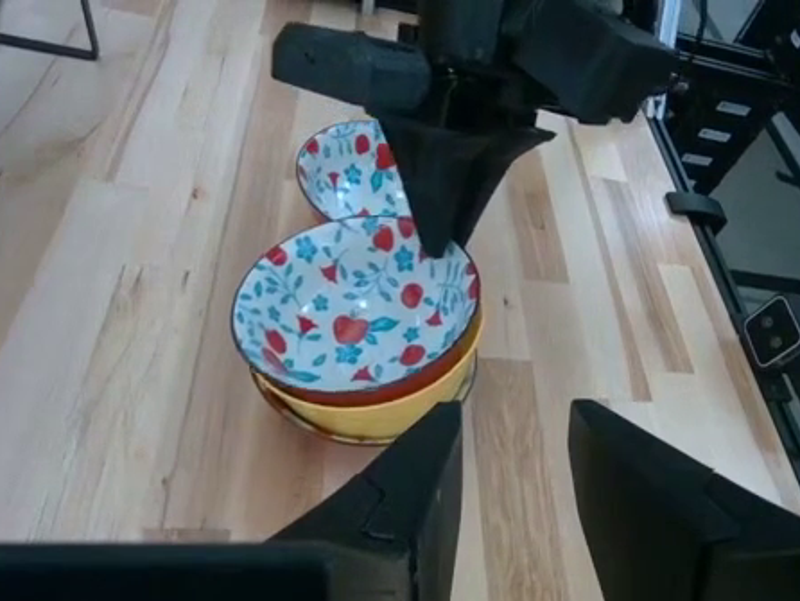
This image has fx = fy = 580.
The yellow bowl seen at [361, 404] is how far from the camera? about 24.4 centimetres
From the wrist camera view, is the yellow bowl seen at [361, 404] on the gripper's left side? Reply YES or NO. YES
